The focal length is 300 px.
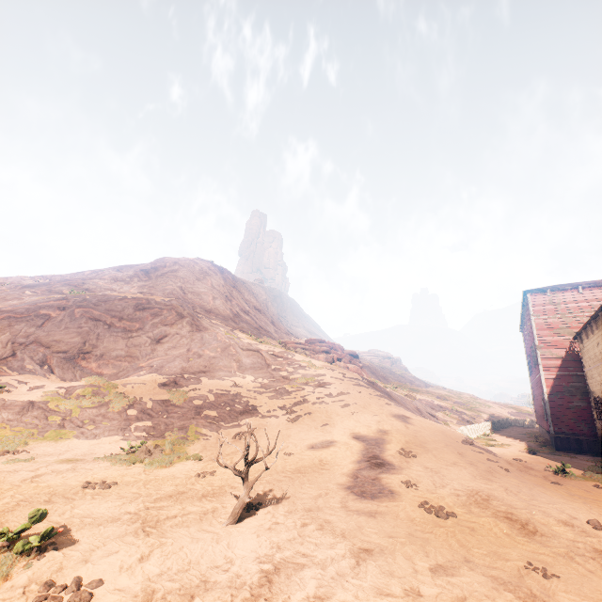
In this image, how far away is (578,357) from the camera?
67.2 feet

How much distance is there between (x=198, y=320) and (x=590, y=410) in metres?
29.8

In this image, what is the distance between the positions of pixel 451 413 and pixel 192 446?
31.8 meters

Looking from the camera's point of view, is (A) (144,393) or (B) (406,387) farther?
(B) (406,387)

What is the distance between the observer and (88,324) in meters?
22.7

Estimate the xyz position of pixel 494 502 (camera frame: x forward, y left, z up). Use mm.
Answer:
(8078, -5188, -5415)

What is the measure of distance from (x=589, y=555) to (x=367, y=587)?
15.7 ft

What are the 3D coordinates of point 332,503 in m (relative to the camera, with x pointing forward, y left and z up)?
(7.59, -0.79, -5.11)

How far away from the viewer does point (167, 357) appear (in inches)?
869

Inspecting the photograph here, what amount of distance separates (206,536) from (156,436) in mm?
9021

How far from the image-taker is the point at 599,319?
1469 cm

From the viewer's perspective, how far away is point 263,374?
70.1 feet

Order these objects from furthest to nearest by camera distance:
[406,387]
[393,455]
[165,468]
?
[406,387] > [393,455] > [165,468]

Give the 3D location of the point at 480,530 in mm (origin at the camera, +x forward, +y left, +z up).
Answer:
(6504, -3872, -4969)

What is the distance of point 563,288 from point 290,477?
24.0 metres

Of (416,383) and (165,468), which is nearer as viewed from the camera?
(165,468)

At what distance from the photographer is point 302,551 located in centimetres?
534

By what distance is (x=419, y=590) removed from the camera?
4441mm

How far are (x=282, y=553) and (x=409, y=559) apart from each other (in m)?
2.24

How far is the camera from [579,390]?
20000 mm

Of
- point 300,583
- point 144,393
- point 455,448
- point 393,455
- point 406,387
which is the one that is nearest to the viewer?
point 300,583

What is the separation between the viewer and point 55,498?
7082 mm
